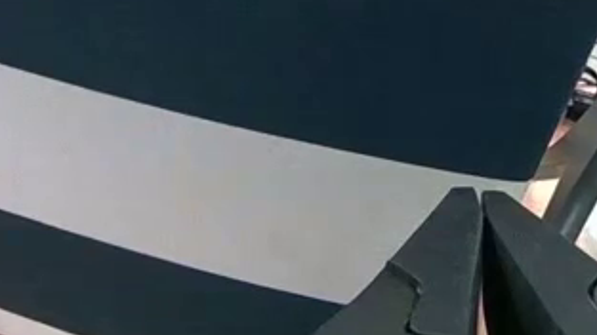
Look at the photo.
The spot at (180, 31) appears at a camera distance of 189 millimeters.
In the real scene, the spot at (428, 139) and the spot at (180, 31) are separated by 81 millimeters, point to point.
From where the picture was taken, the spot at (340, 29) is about 176 millimeters away.
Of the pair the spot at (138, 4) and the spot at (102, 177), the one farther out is the spot at (102, 177).
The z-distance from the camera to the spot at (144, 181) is 234 millimeters.
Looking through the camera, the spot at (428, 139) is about 191 millimeters away.
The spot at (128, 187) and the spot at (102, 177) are 10 millimeters apart.
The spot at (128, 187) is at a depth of 237 millimeters.
